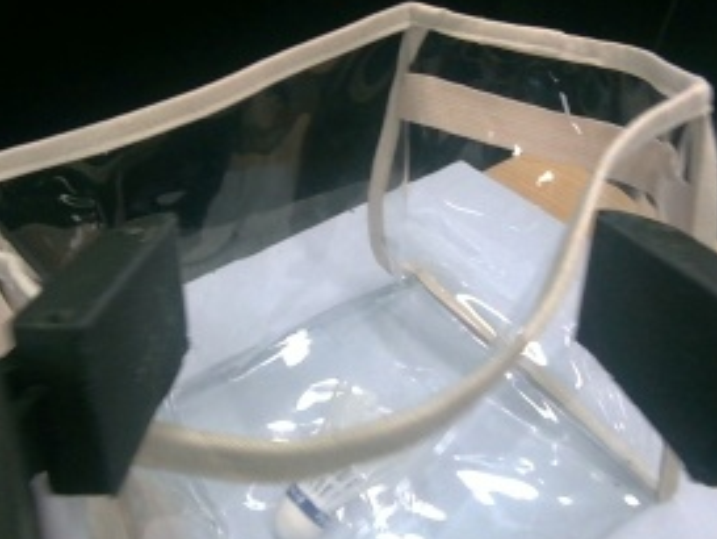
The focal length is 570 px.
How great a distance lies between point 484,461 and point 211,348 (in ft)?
0.605

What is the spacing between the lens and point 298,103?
10.26 inches

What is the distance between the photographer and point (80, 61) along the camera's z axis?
48.3 cm

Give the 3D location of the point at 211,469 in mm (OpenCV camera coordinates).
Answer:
(-22, 30, 84)

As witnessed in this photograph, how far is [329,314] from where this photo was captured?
15.42 inches

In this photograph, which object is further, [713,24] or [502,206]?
[713,24]

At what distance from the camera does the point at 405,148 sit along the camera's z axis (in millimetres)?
319

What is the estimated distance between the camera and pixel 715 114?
134.7 cm

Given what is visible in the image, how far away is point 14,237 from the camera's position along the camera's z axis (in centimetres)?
24.0

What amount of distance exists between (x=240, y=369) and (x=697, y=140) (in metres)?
0.274

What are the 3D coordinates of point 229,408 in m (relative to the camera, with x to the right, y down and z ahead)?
(-0.077, 0.083, 0.340)

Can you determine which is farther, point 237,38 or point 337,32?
point 237,38

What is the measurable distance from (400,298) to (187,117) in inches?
8.52

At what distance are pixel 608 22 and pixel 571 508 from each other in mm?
1196

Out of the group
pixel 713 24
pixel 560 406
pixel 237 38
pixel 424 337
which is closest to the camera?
pixel 560 406

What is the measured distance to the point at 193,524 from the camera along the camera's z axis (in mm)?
292

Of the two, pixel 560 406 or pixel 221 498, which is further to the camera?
pixel 560 406

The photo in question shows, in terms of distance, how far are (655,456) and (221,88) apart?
11.00 inches

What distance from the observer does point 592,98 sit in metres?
0.273

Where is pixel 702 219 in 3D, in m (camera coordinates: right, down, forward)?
(0.127, -0.019, 0.214)

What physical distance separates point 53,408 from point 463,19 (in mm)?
258

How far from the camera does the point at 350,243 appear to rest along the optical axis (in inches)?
17.52

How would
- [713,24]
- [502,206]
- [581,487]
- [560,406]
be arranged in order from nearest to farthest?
[581,487] → [560,406] → [502,206] → [713,24]
